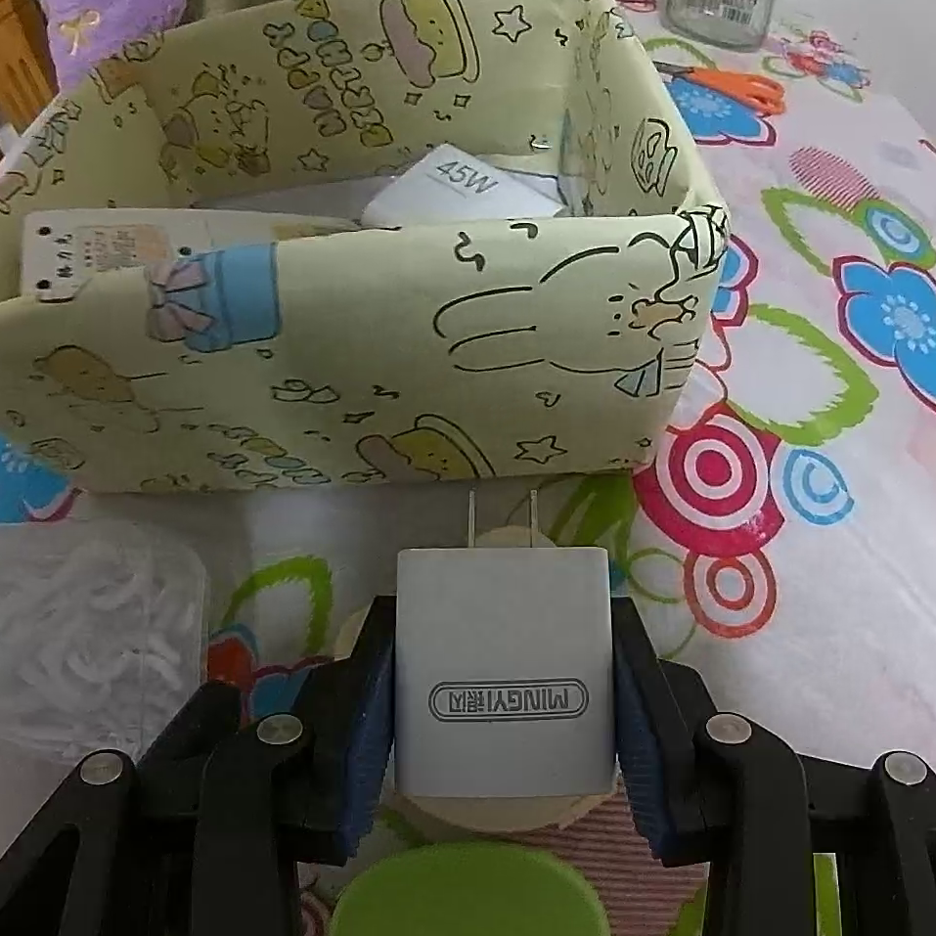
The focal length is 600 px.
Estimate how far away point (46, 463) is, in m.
0.152
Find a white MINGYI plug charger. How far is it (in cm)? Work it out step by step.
Position in the image: (504, 708)
Endpoints: (396, 646), (611, 643)
Apparent span = √((611 − 396)² + (646 − 643)²) = 215 px
Physical span ≈ 3.7 cm
Distance from the camera = focal length × physical span / apparent span = 600 × 3.7 / 215 = 10.3 cm
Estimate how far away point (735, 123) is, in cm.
27.5
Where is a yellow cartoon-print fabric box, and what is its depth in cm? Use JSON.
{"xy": [487, 346], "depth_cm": 11.6}
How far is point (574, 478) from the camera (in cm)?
18.0
